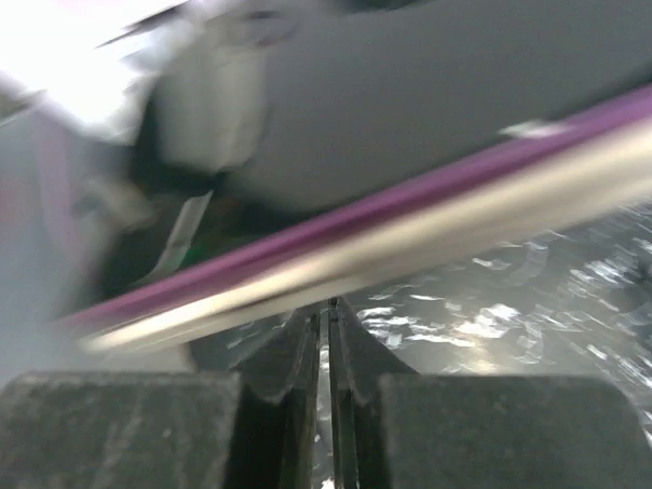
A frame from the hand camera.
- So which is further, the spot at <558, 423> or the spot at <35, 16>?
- the spot at <35, 16>
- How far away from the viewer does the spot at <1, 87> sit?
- 64.8 cm
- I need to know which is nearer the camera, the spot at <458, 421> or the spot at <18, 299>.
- the spot at <458, 421>
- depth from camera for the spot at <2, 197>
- 60.6 cm
